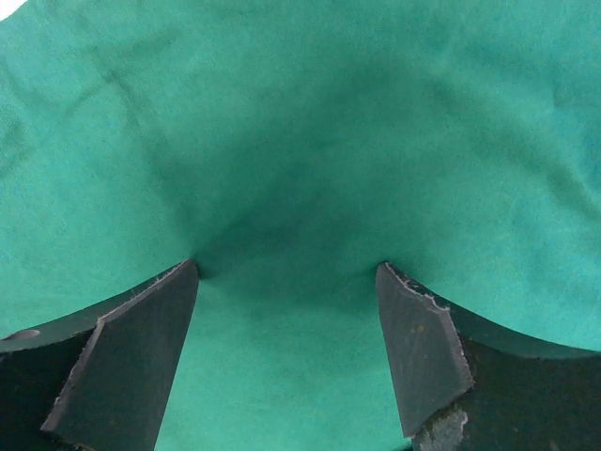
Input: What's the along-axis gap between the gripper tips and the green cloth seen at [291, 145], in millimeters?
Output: Approx. 22 millimeters.
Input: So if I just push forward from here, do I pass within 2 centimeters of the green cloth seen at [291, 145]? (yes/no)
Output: no
